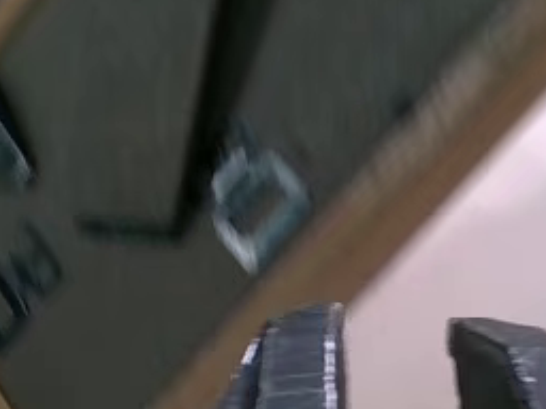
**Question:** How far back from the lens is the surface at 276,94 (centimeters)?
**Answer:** 17.1cm

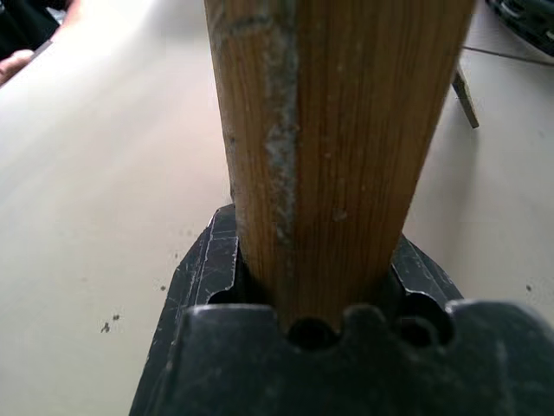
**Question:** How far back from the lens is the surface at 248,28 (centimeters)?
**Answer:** 5.4cm

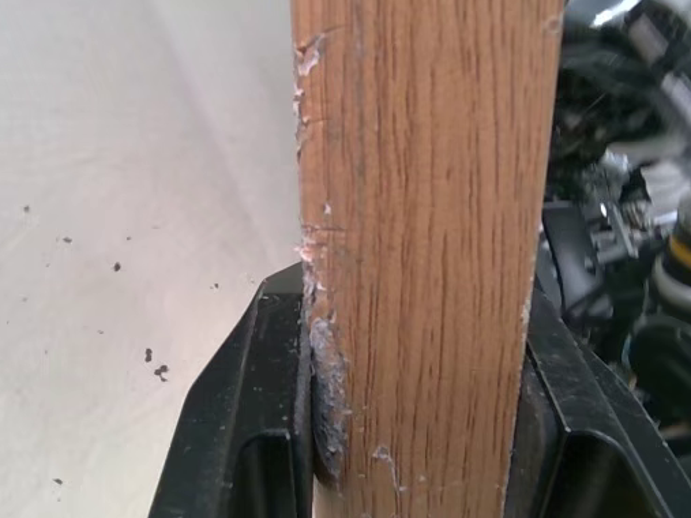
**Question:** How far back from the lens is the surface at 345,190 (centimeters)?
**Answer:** 6.3cm

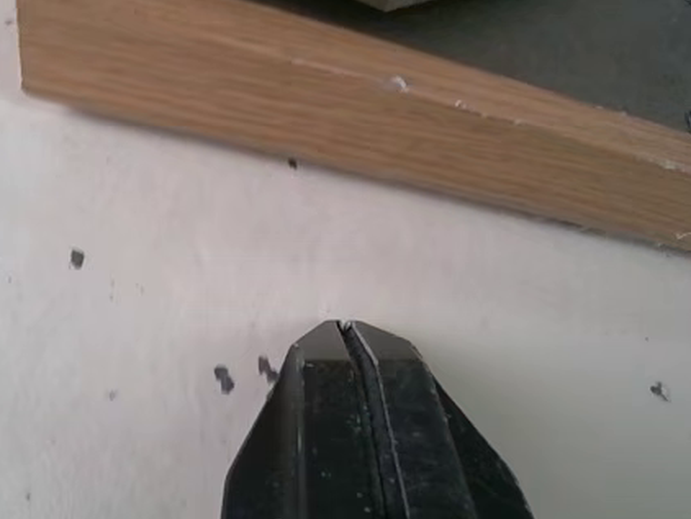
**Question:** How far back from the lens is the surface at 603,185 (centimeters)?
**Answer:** 12.3cm

